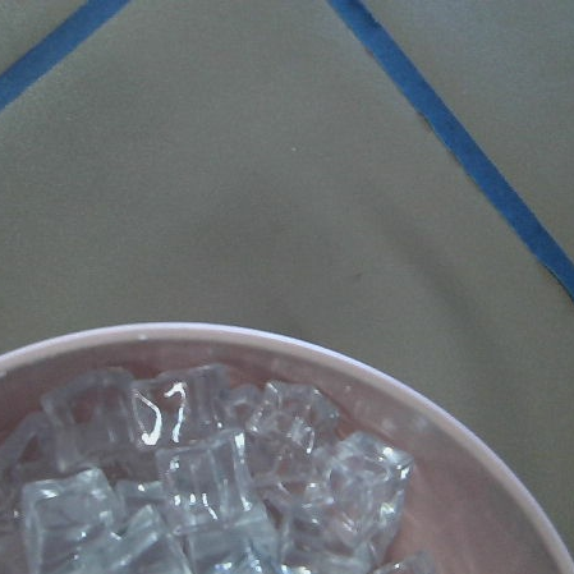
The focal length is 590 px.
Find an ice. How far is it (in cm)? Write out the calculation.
Position in the image: (205, 476)
Endpoints: (165, 491), (247, 471)
Apparent size = √((247 − 165)² + (491 − 471)²) = 84 px
Actual size ≈ 2.5 cm
Distance = focal length × actual size / apparent size = 590 × 2.5 / 84 = 17.6 cm
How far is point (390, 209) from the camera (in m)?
0.227
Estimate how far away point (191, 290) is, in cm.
22.6
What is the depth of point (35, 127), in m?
0.222
